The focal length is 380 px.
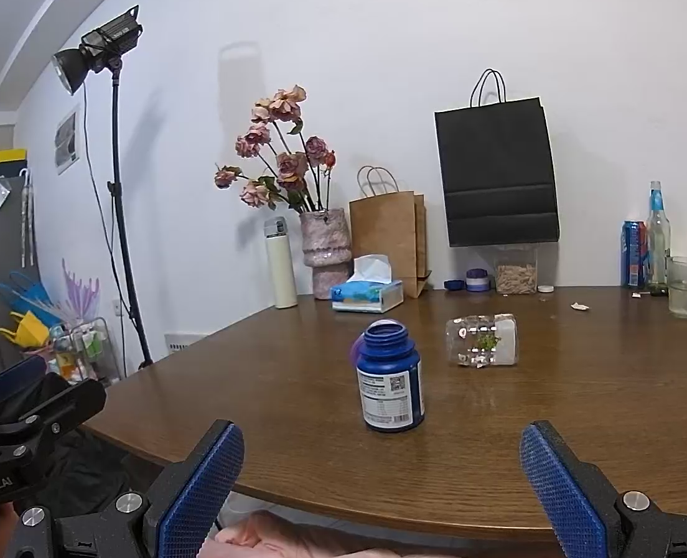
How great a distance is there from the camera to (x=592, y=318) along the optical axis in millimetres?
582

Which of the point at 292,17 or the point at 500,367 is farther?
the point at 292,17

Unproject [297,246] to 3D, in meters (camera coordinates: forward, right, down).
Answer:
(1.169, -0.143, -0.102)

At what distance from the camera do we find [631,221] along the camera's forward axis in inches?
29.49

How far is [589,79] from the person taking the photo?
72.3 cm

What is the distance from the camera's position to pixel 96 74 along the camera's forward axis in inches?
61.59

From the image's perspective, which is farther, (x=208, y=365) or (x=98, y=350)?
(x=98, y=350)

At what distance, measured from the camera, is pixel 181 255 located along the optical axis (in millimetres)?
1431

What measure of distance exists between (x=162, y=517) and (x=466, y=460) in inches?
11.35

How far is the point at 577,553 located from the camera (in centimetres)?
5.8

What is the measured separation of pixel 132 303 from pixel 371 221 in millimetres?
782

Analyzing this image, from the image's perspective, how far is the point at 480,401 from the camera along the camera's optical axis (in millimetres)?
384

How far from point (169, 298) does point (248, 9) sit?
1.19 meters

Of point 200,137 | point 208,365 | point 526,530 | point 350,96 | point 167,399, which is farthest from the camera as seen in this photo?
point 200,137

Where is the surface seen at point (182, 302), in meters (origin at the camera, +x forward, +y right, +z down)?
(1.482, -0.669, 0.082)

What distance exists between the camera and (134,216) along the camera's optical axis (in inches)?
60.53

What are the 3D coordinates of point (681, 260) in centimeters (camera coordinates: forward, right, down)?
(51.1, 62.8, -5.4)

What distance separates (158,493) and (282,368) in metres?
0.51

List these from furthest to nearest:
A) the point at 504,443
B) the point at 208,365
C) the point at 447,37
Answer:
the point at 447,37 → the point at 208,365 → the point at 504,443

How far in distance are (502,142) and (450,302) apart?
1.264 ft

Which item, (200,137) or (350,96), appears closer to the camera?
(350,96)

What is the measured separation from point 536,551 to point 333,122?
1088 millimetres

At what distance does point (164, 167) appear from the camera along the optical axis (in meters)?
1.40
